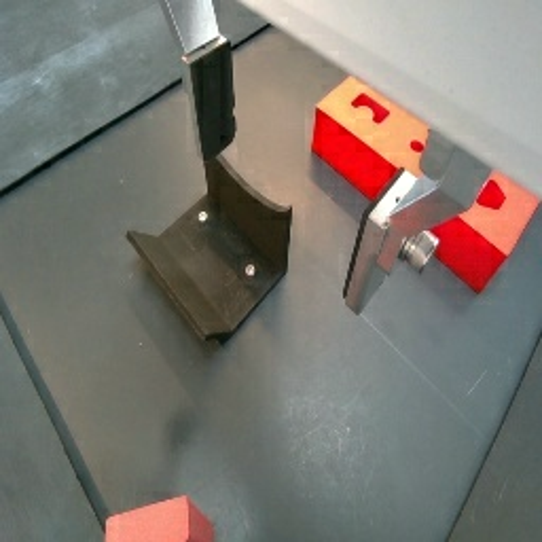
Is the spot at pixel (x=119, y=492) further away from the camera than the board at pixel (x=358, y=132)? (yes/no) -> no
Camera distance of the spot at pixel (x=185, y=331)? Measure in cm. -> 31.5 centimeters
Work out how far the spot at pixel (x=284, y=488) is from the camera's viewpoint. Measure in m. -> 0.258 meters
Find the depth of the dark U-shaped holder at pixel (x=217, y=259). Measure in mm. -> 342 millimeters
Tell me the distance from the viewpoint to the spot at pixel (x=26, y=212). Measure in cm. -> 37.8 centimeters
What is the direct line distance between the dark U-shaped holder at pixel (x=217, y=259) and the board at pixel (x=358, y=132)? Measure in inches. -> 7.4 inches
